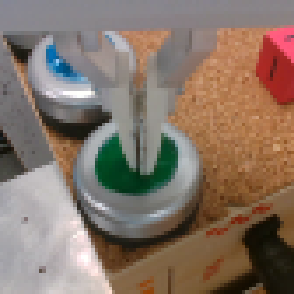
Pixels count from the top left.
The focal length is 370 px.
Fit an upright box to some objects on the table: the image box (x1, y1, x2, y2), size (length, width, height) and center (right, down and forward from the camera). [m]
1. silver button with green top: [74, 122, 203, 242]; [0.064, 0.059, 0.038]; [-0.004, 0.020, 0.195] m

